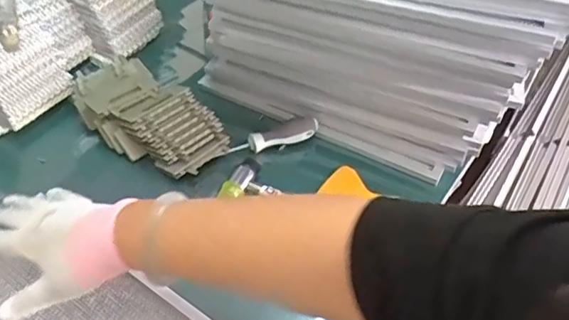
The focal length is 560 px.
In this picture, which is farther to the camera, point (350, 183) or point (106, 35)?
point (106, 35)

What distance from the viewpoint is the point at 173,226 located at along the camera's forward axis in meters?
0.42

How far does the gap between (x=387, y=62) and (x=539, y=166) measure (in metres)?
0.48

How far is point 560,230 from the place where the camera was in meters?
0.28

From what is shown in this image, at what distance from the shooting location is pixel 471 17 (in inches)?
20.62

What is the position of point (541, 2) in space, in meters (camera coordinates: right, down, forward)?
(0.226, -0.138, 0.495)

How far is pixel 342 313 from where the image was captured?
387 mm

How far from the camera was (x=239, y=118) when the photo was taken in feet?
2.47

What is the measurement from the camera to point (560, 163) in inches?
36.42

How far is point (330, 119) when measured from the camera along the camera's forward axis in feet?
2.30

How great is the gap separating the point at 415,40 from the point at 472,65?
6.1 centimetres

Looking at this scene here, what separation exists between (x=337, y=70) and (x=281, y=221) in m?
0.29

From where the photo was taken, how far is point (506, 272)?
0.948 ft

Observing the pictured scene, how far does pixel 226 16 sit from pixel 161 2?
922 mm

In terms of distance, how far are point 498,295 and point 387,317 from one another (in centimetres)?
7.1

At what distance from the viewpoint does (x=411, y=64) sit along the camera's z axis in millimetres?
588

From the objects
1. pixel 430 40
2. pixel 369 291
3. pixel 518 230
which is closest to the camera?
pixel 518 230

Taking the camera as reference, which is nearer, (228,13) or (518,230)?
(518,230)

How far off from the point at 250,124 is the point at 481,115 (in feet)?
0.97

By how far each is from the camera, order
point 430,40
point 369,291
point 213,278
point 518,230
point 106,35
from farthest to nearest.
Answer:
point 106,35 → point 430,40 → point 213,278 → point 369,291 → point 518,230

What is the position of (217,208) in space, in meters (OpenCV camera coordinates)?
(-0.049, 0.036, 0.415)

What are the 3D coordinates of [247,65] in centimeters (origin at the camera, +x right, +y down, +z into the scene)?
(-4.6, -11.8, 69.8)

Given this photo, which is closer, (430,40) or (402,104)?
(430,40)
